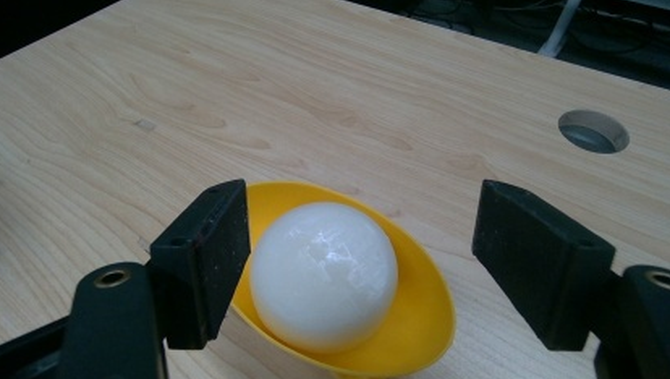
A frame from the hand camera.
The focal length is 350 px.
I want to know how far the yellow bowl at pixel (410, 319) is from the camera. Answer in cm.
15.5
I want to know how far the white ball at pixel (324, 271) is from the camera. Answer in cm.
14.3
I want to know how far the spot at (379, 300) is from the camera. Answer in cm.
14.2
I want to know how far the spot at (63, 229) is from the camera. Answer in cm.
24.3
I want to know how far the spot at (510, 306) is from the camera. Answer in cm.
19.7
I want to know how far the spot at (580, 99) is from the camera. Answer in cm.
30.0
